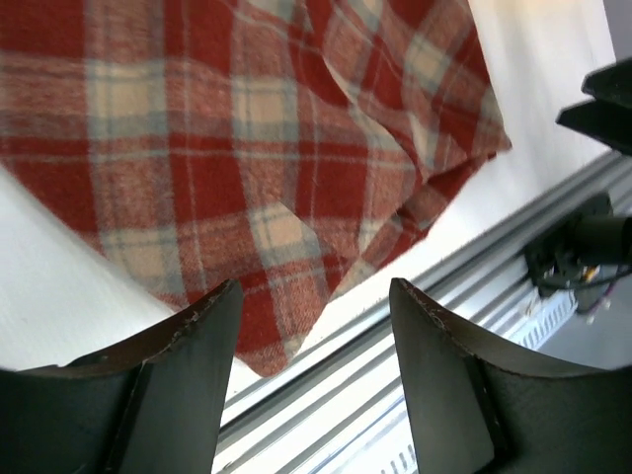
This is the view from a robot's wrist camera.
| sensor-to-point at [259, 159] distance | 250 millimetres |
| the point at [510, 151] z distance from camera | 438 millimetres |
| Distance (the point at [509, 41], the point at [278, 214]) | 363 millimetres |
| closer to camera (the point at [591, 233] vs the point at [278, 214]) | the point at [278, 214] |
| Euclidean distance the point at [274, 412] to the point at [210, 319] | 211 millimetres |
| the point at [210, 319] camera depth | 106 millimetres |
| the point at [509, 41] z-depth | 440 millimetres |
